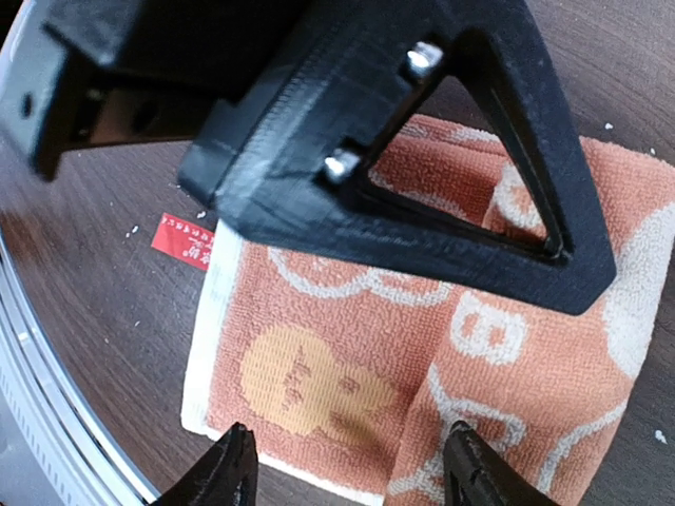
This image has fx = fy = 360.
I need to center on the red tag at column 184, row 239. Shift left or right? Left
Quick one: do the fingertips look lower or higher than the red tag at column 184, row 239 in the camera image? Lower
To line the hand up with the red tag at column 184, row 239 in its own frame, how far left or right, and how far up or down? Left 2.6 in and up 1.4 in
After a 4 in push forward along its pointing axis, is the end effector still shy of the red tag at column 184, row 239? No
